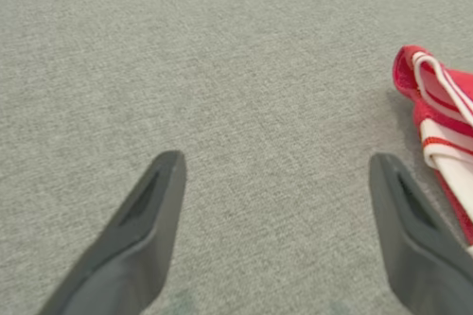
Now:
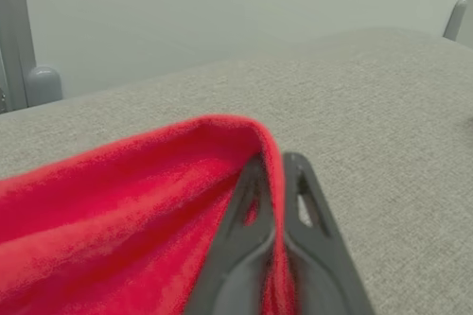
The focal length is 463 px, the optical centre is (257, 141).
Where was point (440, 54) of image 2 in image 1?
out of view
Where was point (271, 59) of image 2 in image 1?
out of view
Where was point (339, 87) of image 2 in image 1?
out of view
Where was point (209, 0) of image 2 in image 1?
out of view
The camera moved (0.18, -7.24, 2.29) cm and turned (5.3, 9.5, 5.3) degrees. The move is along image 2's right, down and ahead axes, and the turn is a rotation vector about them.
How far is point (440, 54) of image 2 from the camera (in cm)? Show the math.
Same point in image 1: out of view, so can't triangulate
Estimated depth ≈ 48.3 cm
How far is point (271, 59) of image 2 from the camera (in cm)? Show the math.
Same point in image 1: out of view, so can't triangulate
Estimated depth ≈ 42.6 cm
